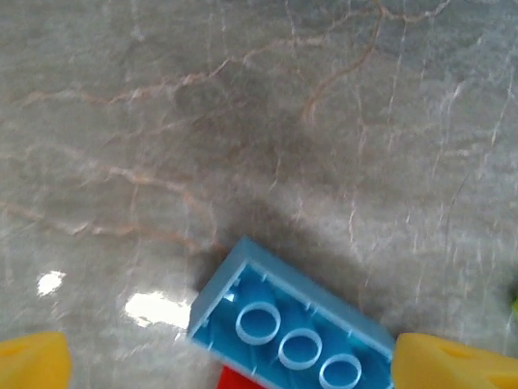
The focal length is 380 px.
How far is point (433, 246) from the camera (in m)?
0.131
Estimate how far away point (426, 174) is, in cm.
12.5
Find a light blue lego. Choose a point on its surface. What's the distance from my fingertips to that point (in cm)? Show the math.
Where the fingertips would meet: pixel (230, 350), depth ≈ 9.4 cm
Light blue lego: pixel (270, 322), depth ≈ 11.6 cm
Forward = object depth - fingertip depth = 11.6 - 9.4 = 2.2 cm
Right of the fingertips ≈ 1.3 cm
Down from the fingertips ≈ 0.0 cm
Total distance = √(forward² + right² + down²) = √(2.2² + 1.3² + 0.0²) = 2.6 cm
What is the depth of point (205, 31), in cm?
11.2
